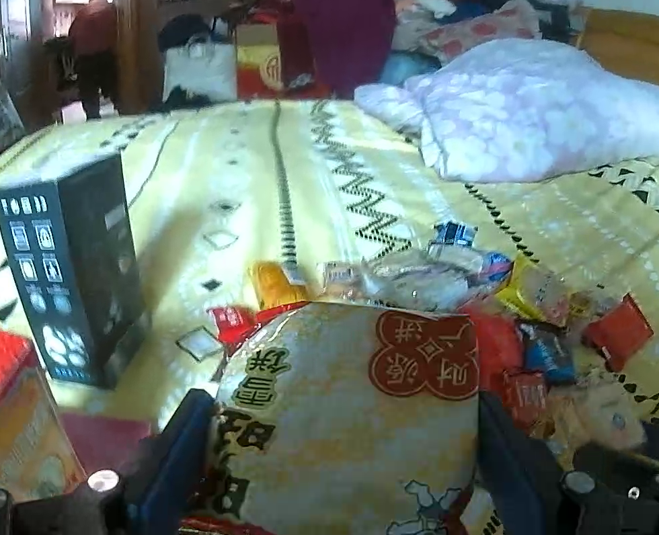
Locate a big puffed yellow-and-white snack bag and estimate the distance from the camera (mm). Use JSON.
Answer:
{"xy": [341, 379], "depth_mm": 107}

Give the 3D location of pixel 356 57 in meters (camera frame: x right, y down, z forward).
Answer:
(0.104, -0.852, 1.517)

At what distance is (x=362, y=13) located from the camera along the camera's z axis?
1.431 meters

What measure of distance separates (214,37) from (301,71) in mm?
459

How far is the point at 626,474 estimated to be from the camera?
0.406ft

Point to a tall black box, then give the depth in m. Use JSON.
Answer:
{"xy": [72, 266], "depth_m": 0.264}

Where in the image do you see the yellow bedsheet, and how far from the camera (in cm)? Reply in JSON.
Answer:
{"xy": [234, 184], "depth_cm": 68.7}

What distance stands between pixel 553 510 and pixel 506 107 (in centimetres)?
87.8

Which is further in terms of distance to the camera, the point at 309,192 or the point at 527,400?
the point at 309,192

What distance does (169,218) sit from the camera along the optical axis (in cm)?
57.8

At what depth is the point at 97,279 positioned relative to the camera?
0.297 m

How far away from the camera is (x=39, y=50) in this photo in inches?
74.67

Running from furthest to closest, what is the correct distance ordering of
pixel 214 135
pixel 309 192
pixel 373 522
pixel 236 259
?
pixel 214 135 → pixel 309 192 → pixel 236 259 → pixel 373 522

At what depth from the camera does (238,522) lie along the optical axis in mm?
79

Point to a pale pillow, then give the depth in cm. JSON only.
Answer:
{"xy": [543, 111], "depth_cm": 73.8}

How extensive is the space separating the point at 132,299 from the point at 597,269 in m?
0.585

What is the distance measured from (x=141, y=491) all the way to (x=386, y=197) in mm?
645

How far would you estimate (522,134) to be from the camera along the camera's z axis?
74.2 centimetres

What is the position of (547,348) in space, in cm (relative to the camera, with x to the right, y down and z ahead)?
(19.6, 7.0, 32.8)

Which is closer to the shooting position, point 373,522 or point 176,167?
point 373,522

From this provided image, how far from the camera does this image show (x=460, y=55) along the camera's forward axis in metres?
1.206
